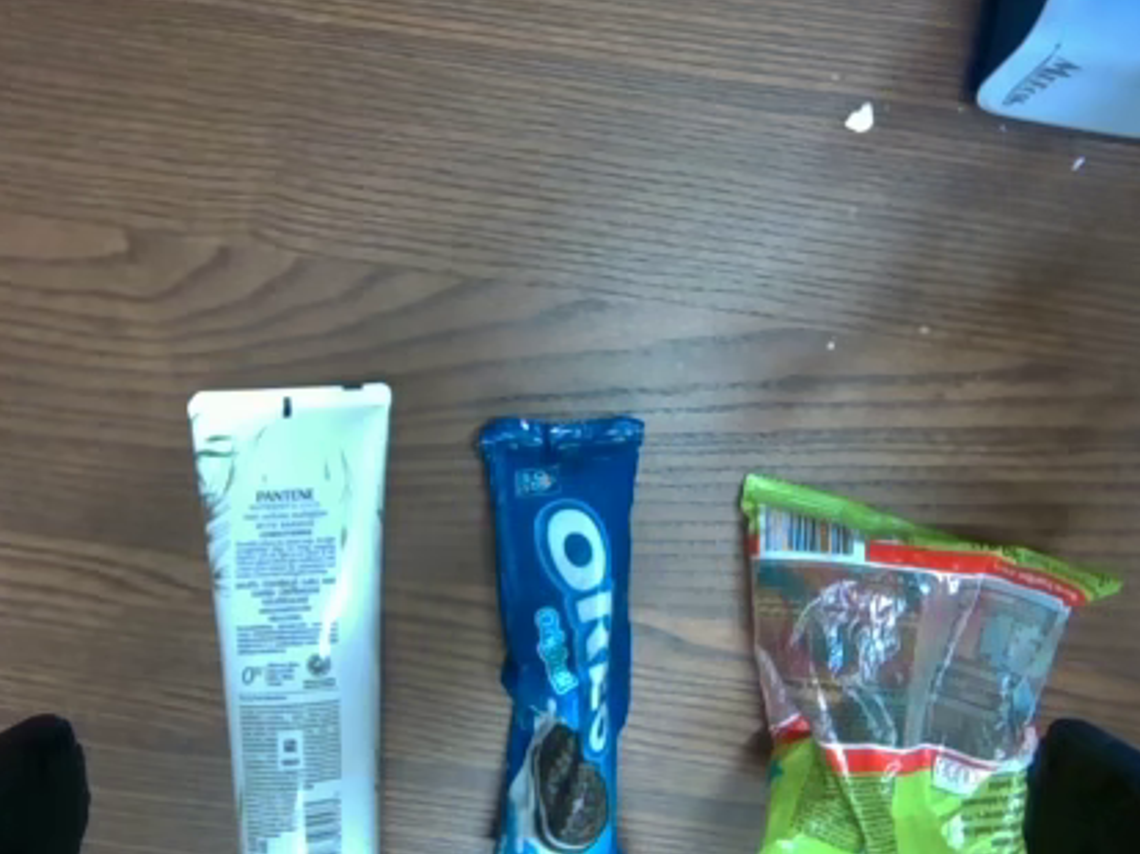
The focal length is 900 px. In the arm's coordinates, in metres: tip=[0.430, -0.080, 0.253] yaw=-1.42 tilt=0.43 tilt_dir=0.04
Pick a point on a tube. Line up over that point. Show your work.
Tube: pixel (293, 442)
Where the gripper would land: (508, 528)
Offset right in the picture ≈ -0.081 m
Offset up in the picture ≈ 0.031 m
Picture right, in the arm's axes = (cos(yaw), sin(yaw)) = (cos(-1.42), sin(-1.42)) = (0.150, -0.989)
Picture up, in the arm's axes = (-sin(yaw), cos(yaw)) = (0.989, 0.150)
Move = offset right × picture right + offset up × picture up = -0.081 × (0.150, -0.989) + 0.031 × (0.989, 0.150) = (0.019, 0.085) m
Goal = tip + move = (0.430, -0.080) + (0.019, 0.085) = (0.449, 0.005) m
Length of the move = √(0.019² + 0.085²) = 0.087 m
Already lined up (within 0.02 m)? 0.087 ≥ 0.02, so no
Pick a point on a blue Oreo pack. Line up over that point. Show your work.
Blue Oreo pack: pixel (560, 466)
Where the gripper would land: (508, 528)
Offset right in the picture ≈ 0.019 m
Offset up in the picture ≈ 0.022 m
Picture right, in the arm's axes = (cos(yaw), sin(yaw)) = (cos(-1.42), sin(-1.42)) = (0.150, -0.989)
Picture up, in the arm's axes = (-sin(yaw), cos(yaw)) = (0.989, 0.150)
Move = offset right × picture right + offset up × picture up = 0.019 × (0.150, -0.989) + 0.022 × (0.989, 0.150) = (0.025, -0.015) m
Goal = tip + move = (0.430, -0.080) + (0.025, -0.015) = (0.455, -0.095) m
Length of the move = √(0.025² + (-0.015)²) = 0.029 m
Already lined up (within 0.02 m)? 0.029 ≥ 0.02, so no
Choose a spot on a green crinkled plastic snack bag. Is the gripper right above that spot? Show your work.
Green crinkled plastic snack bag: pixel (910, 618)
Where the gripper would land: (508, 528)
Offset right in the picture ≈ 0.146 m
Offset up in the picture ≈ -0.031 m
Picture right, in the arm's axes = (cos(yaw), sin(yaw)) = (cos(-1.42), sin(-1.42)) = (0.150, -0.989)
Picture up, in the arm's axes = (-sin(yaw), cos(yaw)) = (0.989, 0.150)
Move = offset right × picture right + offset up × picture up = 0.146 × (0.150, -0.989) + (-0.031) × (0.989, 0.150) = (-0.009, -0.149) m
Goal = tip + move = (0.430, -0.080) + (-0.009, -0.149) = (0.421, -0.229) m
Length of the move = √((-0.009)² + (-0.149)²) = 0.149 m
Lined up (within 0.02 m)? 0.149 ≥ 0.02, so no
